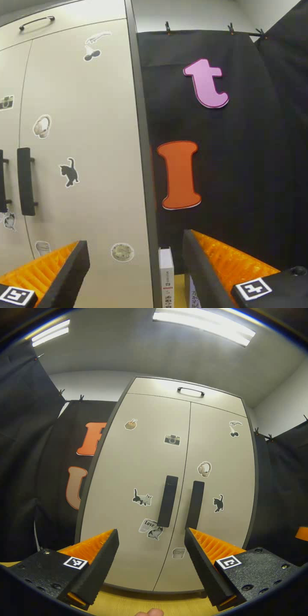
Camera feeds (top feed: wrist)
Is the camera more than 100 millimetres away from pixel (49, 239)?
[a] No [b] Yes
[b] Yes
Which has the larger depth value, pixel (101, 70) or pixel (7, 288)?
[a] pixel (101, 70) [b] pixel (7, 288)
[a] pixel (101, 70)
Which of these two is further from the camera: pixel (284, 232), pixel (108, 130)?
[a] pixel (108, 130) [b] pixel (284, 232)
[b] pixel (284, 232)
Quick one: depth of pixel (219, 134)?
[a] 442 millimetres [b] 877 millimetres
[b] 877 millimetres
